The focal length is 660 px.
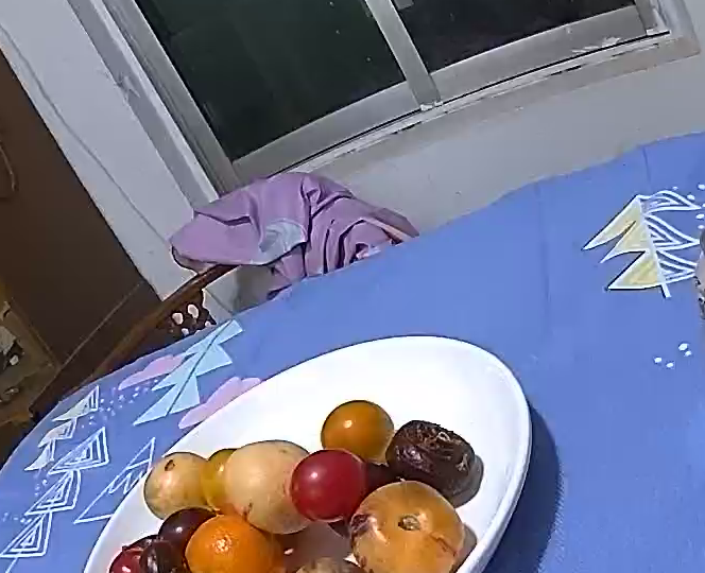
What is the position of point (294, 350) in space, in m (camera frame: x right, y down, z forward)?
(-0.047, 0.051, 0.526)

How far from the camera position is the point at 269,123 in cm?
157.6

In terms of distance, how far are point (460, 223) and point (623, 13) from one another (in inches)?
39.12

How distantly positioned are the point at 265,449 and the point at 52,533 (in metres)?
0.322

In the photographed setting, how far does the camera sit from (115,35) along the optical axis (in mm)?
1449

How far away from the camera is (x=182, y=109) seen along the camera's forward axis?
1559 millimetres

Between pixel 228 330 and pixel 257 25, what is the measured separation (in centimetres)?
107.1

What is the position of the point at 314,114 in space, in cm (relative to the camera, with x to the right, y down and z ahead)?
(-9.0, -42.1, 154.6)

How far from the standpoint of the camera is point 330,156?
1497 millimetres

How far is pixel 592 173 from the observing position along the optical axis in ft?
1.834

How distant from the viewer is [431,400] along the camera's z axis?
0.352 metres

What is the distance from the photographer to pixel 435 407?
1.142 feet

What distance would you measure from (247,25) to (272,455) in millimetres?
1409

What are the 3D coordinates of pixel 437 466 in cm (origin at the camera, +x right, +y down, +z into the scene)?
(3.7, 7.7, 27.3)

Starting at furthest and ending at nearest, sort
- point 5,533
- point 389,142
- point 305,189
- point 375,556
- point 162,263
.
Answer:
1. point 162,263
2. point 389,142
3. point 305,189
4. point 5,533
5. point 375,556

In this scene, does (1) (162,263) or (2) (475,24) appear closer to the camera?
(2) (475,24)

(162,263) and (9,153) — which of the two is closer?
(9,153)

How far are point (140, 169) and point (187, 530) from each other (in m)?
1.345

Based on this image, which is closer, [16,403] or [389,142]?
[16,403]

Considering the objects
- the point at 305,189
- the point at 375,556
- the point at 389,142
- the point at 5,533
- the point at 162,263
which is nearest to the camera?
the point at 375,556

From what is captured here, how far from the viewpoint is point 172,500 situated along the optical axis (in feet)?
1.150

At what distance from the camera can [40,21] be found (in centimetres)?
136.3

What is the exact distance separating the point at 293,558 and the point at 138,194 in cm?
138.6
